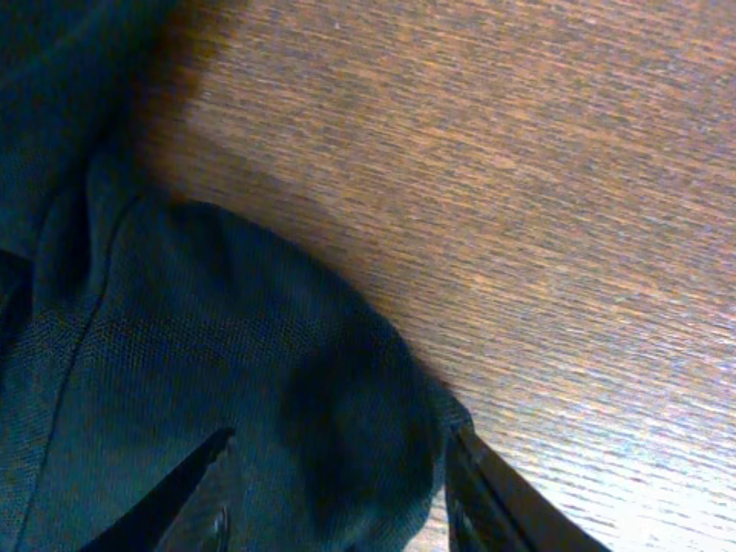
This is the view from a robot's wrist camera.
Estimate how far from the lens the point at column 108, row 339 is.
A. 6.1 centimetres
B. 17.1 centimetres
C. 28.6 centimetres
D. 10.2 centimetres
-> D
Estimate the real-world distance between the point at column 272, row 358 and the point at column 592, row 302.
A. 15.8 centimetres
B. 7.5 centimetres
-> B
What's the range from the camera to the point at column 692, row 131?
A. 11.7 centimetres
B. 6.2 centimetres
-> A
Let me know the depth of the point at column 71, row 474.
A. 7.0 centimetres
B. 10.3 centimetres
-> B
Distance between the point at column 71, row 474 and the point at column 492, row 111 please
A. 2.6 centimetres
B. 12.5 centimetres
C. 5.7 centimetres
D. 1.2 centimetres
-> B
